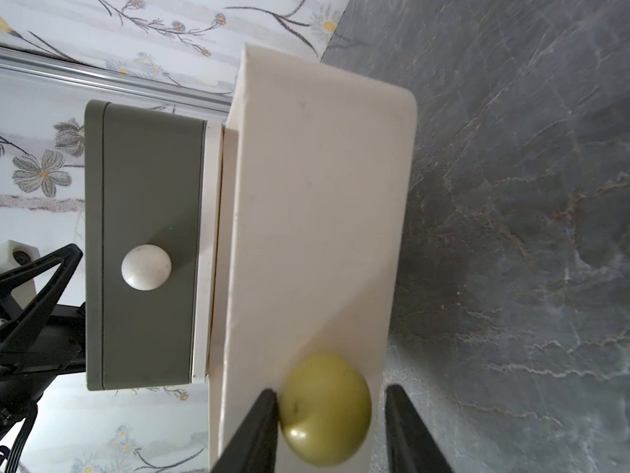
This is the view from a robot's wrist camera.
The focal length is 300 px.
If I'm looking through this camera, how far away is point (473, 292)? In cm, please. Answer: about 15 cm
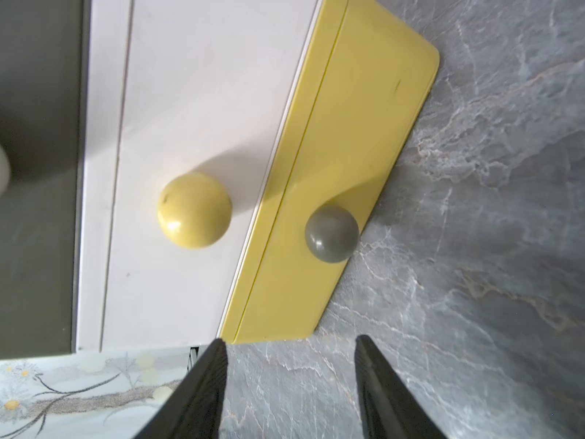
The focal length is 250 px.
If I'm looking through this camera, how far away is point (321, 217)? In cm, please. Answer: about 13 cm
